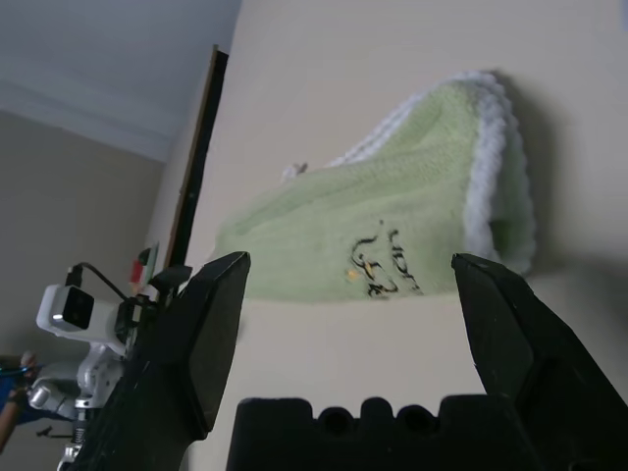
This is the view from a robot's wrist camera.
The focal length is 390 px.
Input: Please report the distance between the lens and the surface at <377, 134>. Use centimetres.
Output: 25.1 cm
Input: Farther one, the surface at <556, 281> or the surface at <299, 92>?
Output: The surface at <299, 92>
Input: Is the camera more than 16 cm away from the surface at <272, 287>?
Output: Yes
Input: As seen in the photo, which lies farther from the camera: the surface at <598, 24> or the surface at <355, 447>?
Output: The surface at <598, 24>
